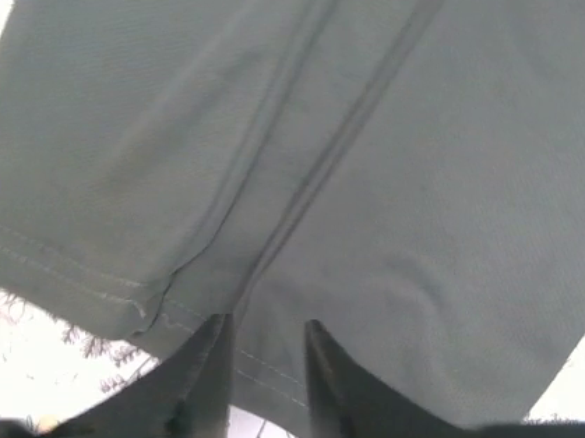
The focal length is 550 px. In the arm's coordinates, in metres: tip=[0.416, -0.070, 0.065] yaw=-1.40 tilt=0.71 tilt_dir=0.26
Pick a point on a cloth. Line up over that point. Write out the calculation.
Cloth: at (427, 156)
Where the gripper would land: (277, 289)
Error right in the picture ≈ 0.051 m
Error up in the picture ≈ 0.048 m
Picture right, in the arm's axes = (cos(yaw), sin(yaw)) = (cos(-1.40), sin(-1.40)) = (0.170, -0.985)
Picture up, in the arm's axes = (-sin(yaw), cos(yaw)) = (0.985, 0.170)
Move = error right × picture right + error up × picture up = 0.051 × (0.170, -0.985) + 0.048 × (0.985, 0.170) = (0.056, -0.042) m
Target = tip + move = (0.416, -0.070) + (0.056, -0.042) = (0.472, -0.112) m
Length of the move = √(0.056² + (-0.042)²) = 0.070 m
Lined up to begin with (within 0.02 m)? 0.070 ≥ 0.02, so no
